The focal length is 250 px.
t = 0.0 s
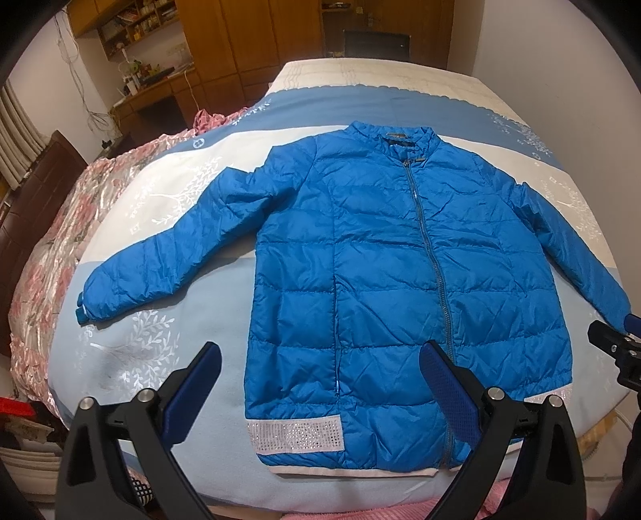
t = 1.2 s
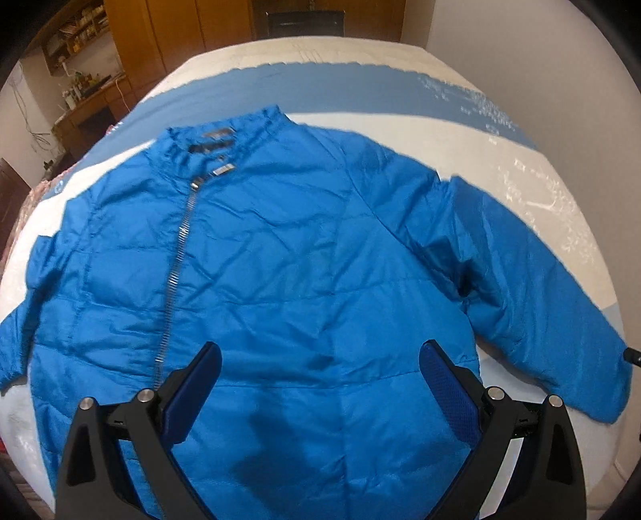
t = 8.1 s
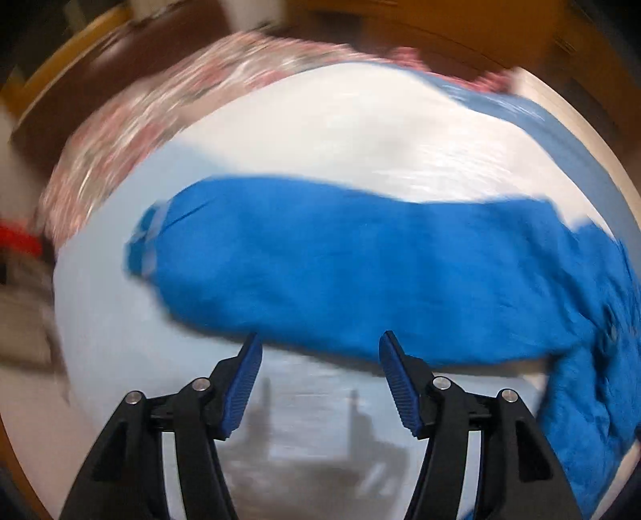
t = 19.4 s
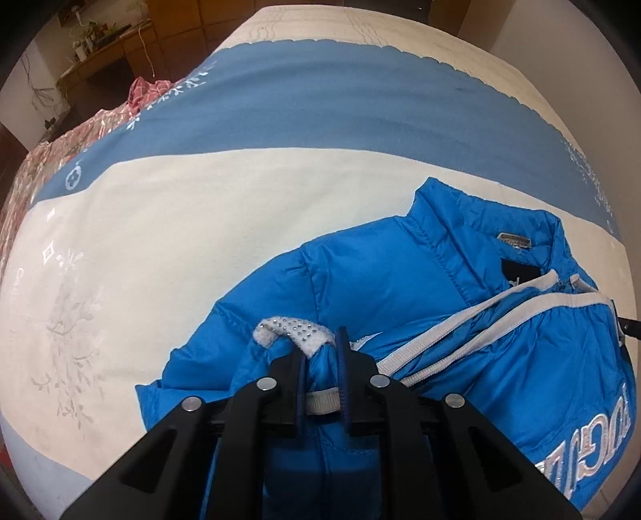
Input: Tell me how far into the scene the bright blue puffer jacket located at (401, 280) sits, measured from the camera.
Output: I'd estimate 12.6 centimeters.
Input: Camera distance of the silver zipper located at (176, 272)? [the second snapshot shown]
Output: About 18.1 centimeters from the camera.
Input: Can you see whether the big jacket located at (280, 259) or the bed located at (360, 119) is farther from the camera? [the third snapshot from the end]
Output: That would be the bed.
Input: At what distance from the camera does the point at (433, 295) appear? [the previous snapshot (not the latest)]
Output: I'd estimate 16.5 centimeters.
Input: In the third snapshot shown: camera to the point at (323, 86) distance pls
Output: 29.2 centimeters, roughly.
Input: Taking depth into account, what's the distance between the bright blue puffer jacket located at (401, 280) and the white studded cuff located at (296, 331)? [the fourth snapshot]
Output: Best guess: 6.1 centimeters.
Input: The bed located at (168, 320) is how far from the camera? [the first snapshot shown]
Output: It's roughly 30.8 centimeters from the lens.
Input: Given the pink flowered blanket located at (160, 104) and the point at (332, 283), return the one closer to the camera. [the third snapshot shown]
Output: I'd say the point at (332, 283).
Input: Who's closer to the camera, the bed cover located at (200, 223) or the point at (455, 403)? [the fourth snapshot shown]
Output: That's the point at (455, 403).
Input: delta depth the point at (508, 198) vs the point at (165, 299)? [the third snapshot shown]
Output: by 3.0 centimeters
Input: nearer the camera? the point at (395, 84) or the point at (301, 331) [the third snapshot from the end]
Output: The point at (301, 331) is in front.
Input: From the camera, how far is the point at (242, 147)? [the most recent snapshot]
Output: 17.7 centimeters.
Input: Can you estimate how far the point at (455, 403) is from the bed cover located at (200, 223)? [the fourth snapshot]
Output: About 17.2 centimeters apart.
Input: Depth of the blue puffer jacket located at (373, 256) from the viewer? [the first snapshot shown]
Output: Maybe 29.0 centimeters.
